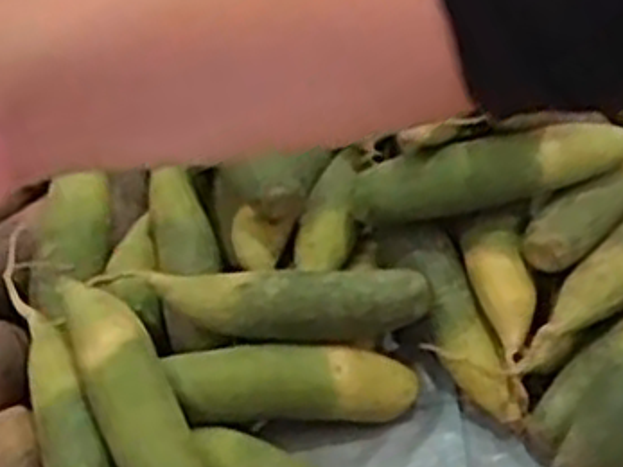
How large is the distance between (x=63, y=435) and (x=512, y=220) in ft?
1.287

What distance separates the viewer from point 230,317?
88.2 cm

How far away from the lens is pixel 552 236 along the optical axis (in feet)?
2.917

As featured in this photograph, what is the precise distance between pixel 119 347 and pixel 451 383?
0.888 feet

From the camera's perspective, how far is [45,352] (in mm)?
860

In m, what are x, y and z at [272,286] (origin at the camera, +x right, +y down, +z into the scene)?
(-0.030, 0.041, 0.879)

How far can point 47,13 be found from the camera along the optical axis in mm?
302

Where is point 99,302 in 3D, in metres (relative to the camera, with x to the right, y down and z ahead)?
(-0.158, 0.052, 0.851)

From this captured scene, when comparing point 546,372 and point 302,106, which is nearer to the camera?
point 302,106

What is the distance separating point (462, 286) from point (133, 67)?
0.634 metres

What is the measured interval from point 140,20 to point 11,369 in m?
0.641

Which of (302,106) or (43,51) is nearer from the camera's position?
(43,51)

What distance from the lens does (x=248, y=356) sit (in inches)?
34.40

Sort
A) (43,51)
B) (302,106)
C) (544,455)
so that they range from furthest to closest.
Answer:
(544,455), (302,106), (43,51)

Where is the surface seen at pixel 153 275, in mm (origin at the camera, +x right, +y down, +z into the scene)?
(-127, 34, 923)

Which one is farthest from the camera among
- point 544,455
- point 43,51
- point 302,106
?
point 544,455

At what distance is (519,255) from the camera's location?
90.2 centimetres

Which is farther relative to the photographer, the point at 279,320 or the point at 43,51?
the point at 279,320

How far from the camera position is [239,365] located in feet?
2.861

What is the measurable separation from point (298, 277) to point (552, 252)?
7.80 inches

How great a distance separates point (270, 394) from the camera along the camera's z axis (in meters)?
0.873

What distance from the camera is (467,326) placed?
2.978ft

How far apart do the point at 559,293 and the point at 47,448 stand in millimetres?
403
